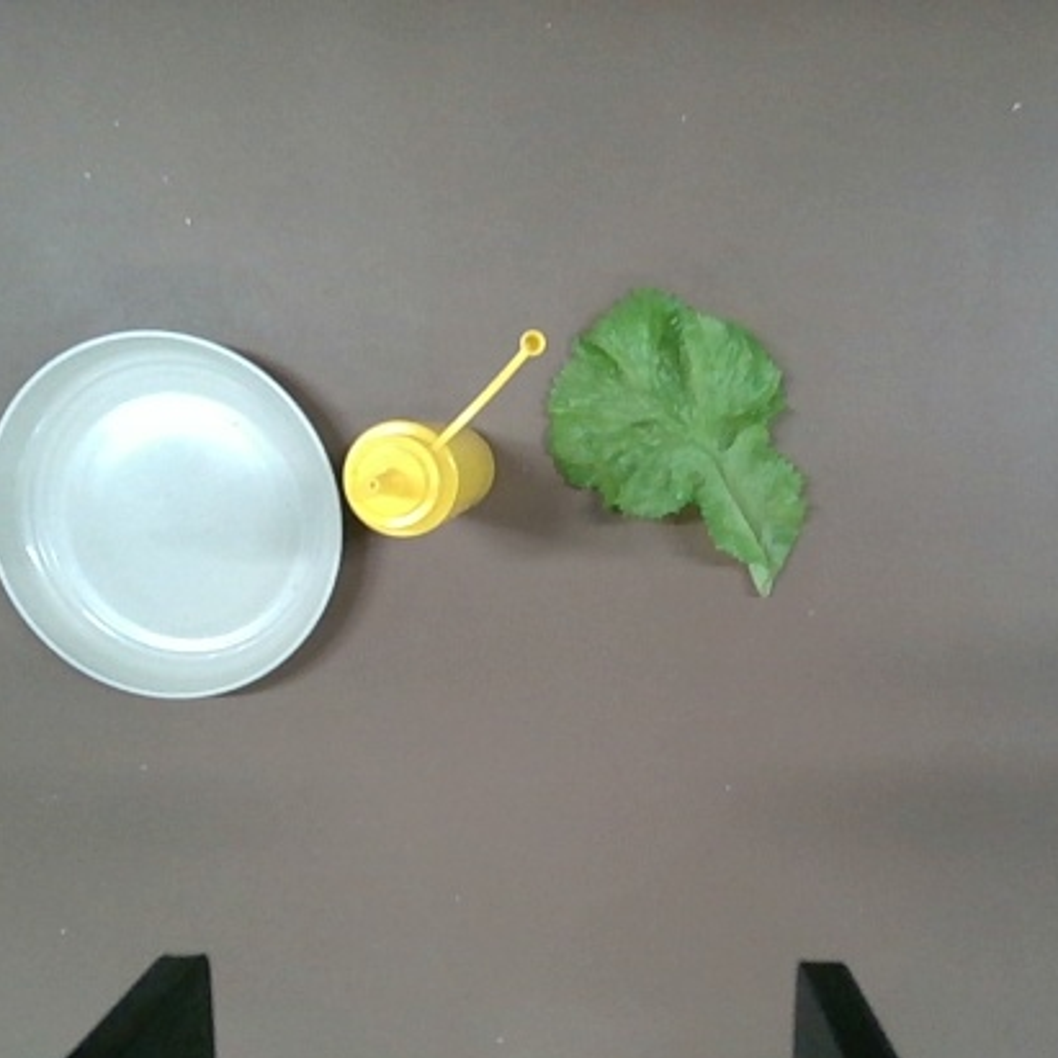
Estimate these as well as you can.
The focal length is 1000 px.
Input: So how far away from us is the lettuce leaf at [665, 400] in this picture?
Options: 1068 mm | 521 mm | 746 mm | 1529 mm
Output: 521 mm
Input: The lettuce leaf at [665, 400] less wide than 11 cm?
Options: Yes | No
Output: No
